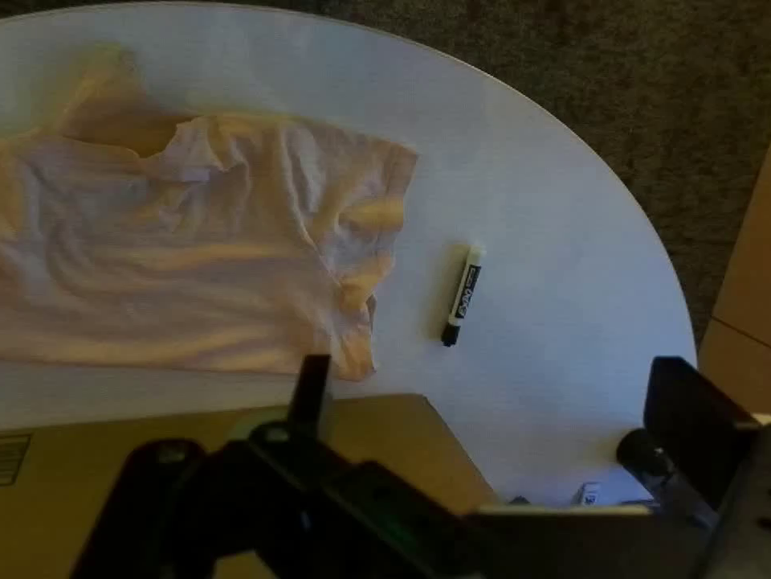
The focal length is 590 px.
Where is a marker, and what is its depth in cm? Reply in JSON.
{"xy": [458, 297], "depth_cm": 67.3}
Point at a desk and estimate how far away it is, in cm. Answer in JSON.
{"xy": [555, 194], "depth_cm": 66.0}
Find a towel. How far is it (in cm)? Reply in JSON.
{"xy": [154, 242], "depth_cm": 55.5}
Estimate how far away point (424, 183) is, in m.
0.612
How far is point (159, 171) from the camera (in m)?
0.528
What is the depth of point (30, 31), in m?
0.465
